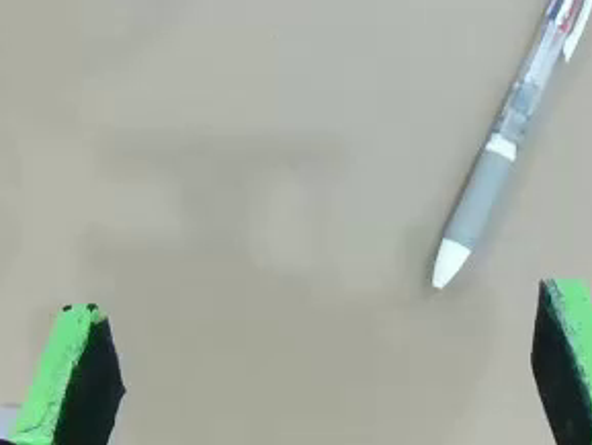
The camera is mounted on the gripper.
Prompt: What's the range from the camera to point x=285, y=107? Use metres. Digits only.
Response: 0.249

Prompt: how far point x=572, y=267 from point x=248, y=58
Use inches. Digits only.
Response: 5.5

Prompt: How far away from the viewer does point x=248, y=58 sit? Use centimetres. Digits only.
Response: 24.7

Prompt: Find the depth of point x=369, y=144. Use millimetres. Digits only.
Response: 252

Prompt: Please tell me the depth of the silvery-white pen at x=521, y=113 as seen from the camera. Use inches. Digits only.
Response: 10.0

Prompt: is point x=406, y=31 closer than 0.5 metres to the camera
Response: yes

